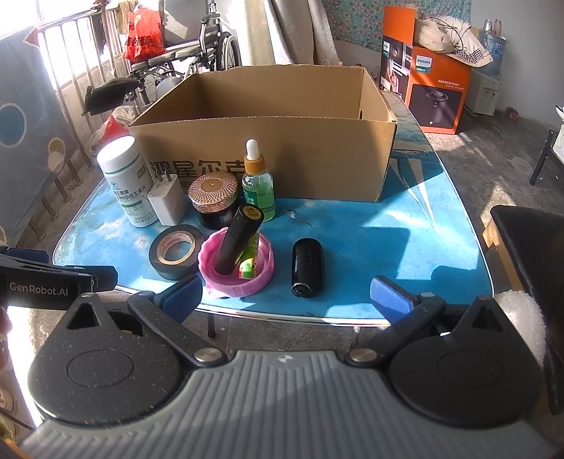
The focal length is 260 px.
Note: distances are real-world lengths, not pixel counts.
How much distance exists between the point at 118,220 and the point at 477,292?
461mm

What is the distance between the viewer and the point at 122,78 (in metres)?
0.940

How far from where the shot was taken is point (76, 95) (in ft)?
3.721

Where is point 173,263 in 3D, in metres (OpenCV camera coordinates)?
(-0.116, 0.048, 0.252)

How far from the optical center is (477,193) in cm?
102.1

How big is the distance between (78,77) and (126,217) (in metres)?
1.639

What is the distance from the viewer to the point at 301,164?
290 millimetres

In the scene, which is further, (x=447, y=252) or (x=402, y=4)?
(x=402, y=4)

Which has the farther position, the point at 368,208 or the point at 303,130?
the point at 368,208

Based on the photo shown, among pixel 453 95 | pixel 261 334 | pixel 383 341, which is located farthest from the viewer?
pixel 453 95

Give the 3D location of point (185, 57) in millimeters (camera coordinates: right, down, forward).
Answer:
(-538, -850, 1160)

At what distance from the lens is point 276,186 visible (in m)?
0.320

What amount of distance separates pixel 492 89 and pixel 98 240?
101.48 inches

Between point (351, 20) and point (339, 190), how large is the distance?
1921mm

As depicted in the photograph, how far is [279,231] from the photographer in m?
0.296

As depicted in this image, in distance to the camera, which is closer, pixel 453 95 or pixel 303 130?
pixel 303 130

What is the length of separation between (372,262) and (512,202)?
127.1cm

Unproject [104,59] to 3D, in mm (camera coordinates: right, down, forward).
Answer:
(-1302, -1119, 1301)

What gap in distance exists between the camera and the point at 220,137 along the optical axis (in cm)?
27.4

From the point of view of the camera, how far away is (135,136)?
27.9 centimetres

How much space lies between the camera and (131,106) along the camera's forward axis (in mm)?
1277

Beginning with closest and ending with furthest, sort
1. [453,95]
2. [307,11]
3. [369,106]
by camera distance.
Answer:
[369,106] → [307,11] → [453,95]

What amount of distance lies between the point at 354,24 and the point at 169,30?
134.9cm
